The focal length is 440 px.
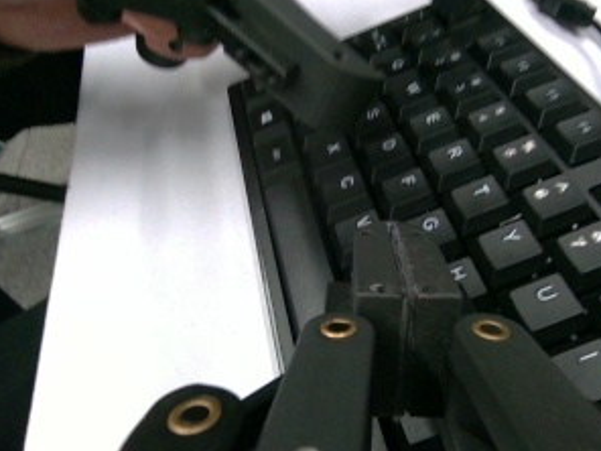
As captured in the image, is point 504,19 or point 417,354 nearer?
point 417,354

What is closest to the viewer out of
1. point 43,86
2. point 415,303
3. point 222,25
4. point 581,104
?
point 415,303

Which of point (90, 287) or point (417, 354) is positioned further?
point (90, 287)

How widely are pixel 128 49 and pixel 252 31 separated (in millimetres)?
226

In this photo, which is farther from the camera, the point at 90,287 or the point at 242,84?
the point at 242,84

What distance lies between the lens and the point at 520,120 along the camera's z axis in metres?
0.146

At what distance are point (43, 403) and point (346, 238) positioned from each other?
120 millimetres

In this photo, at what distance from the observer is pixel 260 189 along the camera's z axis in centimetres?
17.1

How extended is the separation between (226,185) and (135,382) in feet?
0.281

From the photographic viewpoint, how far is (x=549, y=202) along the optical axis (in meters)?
0.123

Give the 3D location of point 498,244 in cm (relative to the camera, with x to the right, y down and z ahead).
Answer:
(5.7, 0.6, 12.1)

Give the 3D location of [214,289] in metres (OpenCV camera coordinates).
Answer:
(-0.031, 0.024, 0.168)

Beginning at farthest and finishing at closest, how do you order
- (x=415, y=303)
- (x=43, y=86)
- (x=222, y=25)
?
(x=43, y=86), (x=222, y=25), (x=415, y=303)

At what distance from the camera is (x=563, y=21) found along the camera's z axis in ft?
0.634

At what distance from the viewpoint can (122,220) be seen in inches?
8.07

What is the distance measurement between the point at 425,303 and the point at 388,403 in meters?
0.020

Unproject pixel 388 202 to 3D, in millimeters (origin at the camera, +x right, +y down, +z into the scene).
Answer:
(29, -8, 143)

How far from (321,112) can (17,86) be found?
132.7 cm

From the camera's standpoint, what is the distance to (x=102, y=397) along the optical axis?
0.157 m

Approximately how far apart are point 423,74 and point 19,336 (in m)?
0.278

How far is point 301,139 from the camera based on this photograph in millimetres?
177

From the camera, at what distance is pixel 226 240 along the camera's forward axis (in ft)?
0.589

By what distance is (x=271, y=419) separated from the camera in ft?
0.166
